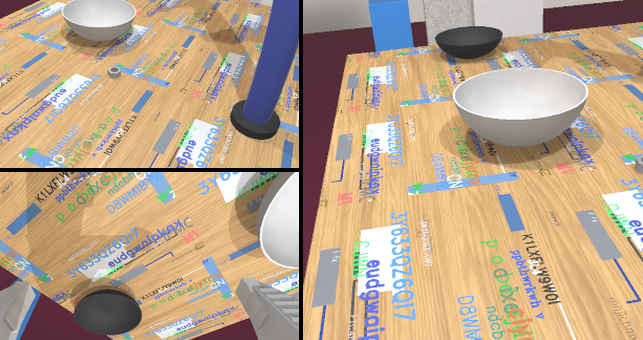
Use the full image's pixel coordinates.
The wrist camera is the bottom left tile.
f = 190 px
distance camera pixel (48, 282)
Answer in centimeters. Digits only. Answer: 37.9
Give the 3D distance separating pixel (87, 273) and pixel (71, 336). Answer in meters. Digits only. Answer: 2.090
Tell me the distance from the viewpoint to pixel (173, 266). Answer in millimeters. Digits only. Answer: 387
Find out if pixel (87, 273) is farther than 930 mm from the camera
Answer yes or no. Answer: No.
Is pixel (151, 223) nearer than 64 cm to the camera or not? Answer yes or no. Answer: Yes.
